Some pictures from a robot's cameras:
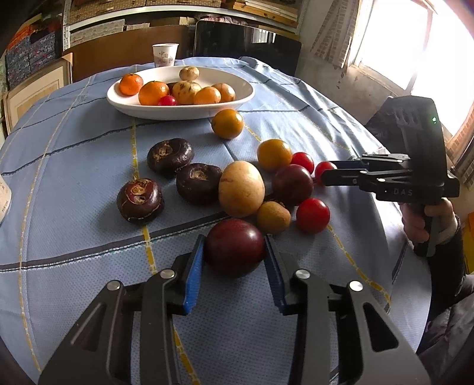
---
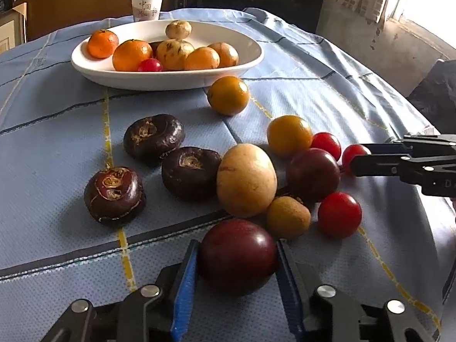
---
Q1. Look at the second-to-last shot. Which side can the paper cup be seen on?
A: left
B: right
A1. A

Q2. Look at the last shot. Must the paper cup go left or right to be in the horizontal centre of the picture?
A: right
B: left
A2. A

